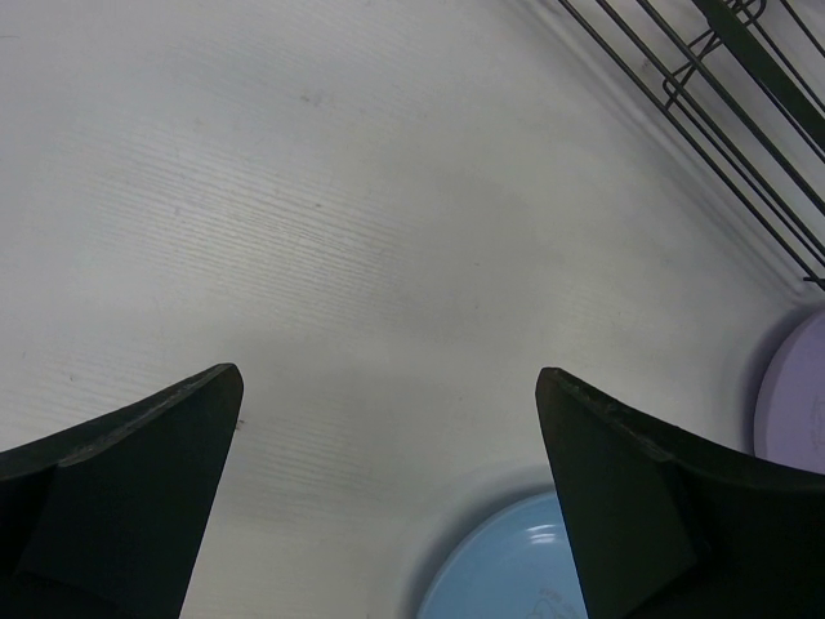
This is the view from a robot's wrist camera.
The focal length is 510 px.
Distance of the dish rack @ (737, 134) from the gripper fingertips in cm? roughly 34.8cm
